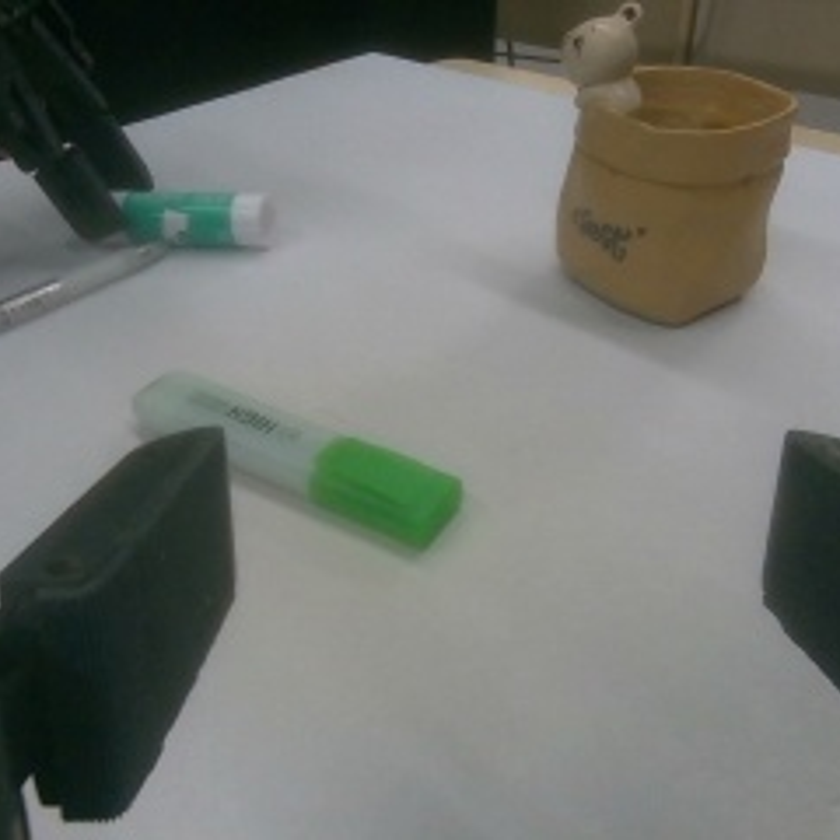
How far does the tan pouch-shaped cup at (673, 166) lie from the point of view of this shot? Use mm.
Approx. 259 mm.
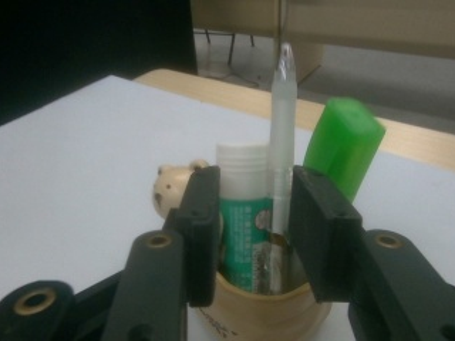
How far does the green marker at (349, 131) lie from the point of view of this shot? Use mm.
Approx. 102 mm.
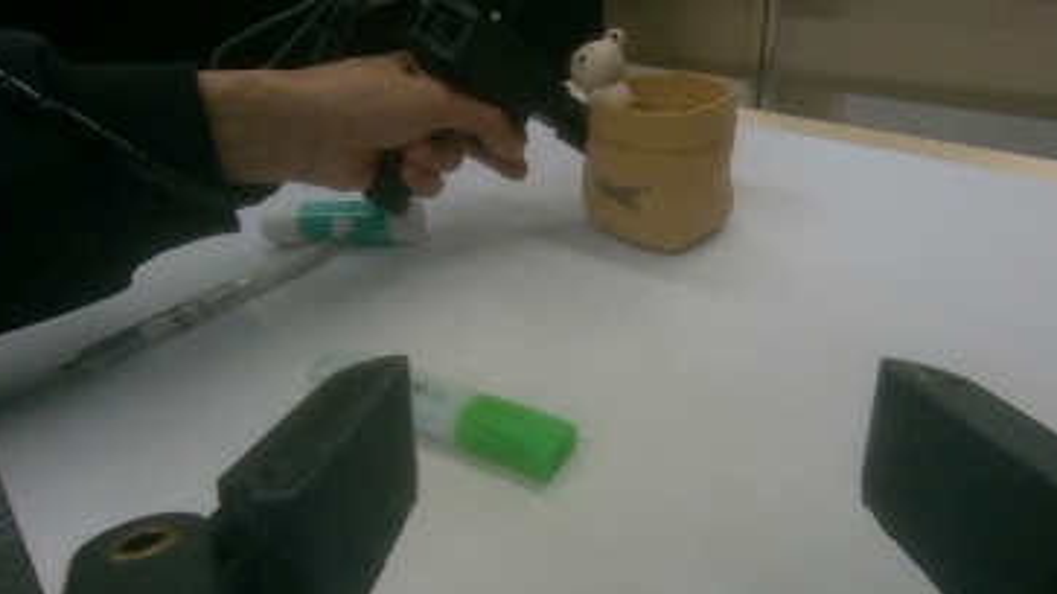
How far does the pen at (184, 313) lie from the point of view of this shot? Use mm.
Approx. 322 mm.
